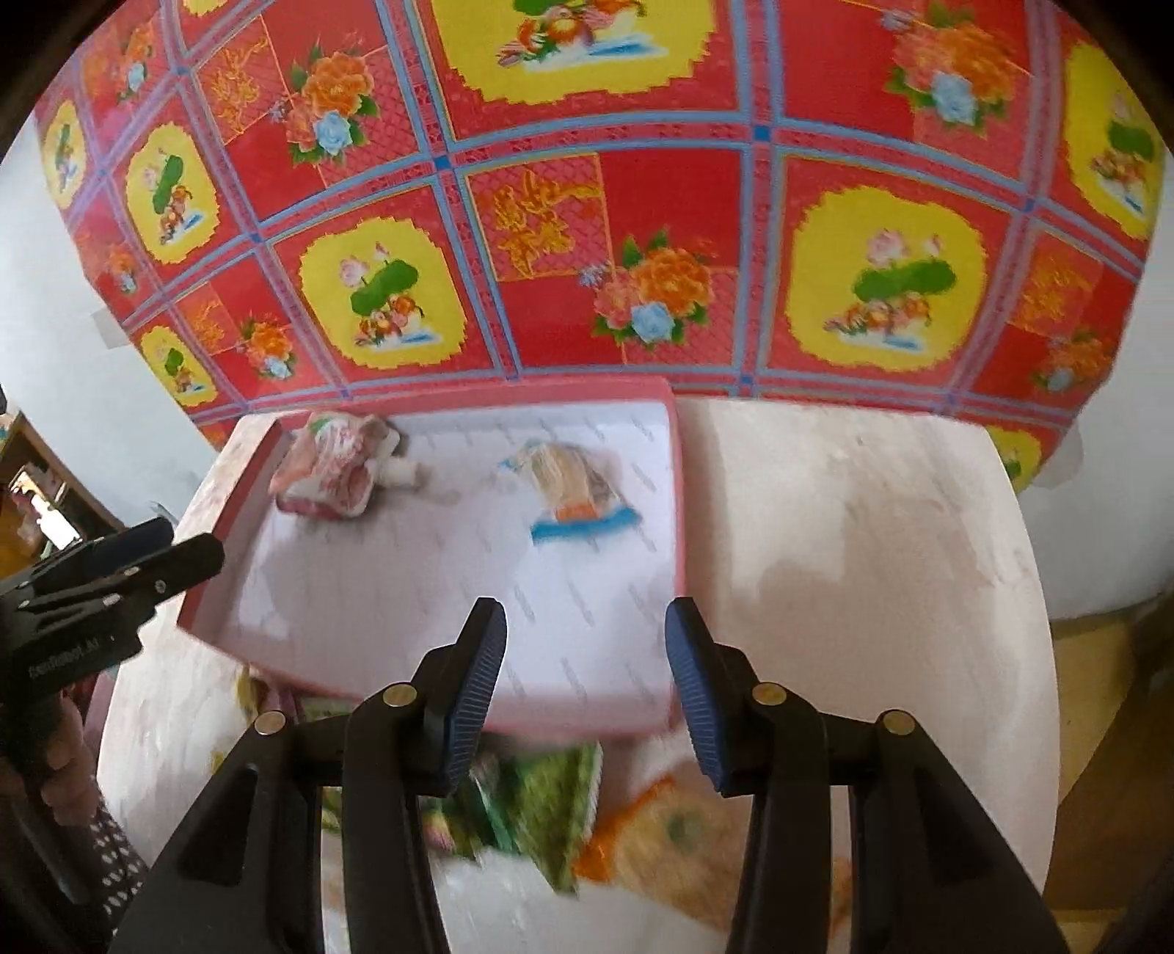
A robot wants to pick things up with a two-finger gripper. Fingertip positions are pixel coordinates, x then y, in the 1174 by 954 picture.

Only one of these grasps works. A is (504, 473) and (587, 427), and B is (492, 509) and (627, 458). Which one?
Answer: B

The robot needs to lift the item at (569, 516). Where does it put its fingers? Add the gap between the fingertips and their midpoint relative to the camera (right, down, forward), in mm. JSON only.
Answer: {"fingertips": [[508, 517], [631, 464]], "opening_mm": 67, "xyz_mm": [-9, -1, 223]}

